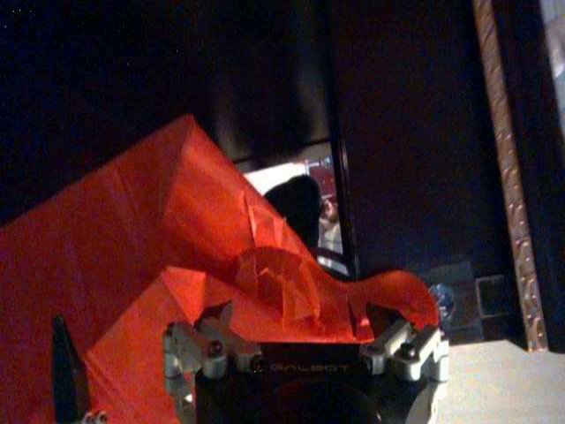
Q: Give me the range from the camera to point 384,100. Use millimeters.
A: Relative to the camera, point 384,100 sits at a depth of 290 mm.
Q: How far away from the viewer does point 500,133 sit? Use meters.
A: The camera is separated from point 500,133 by 0.251 m.
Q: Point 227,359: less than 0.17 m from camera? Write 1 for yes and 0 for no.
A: 1
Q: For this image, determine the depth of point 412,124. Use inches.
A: Point 412,124 appears at a camera distance of 11.1 in.
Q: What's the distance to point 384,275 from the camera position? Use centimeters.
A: The depth of point 384,275 is 25.9 cm.
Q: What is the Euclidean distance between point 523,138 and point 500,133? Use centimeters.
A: Taking depth into account, point 523,138 and point 500,133 are 1.7 cm apart.
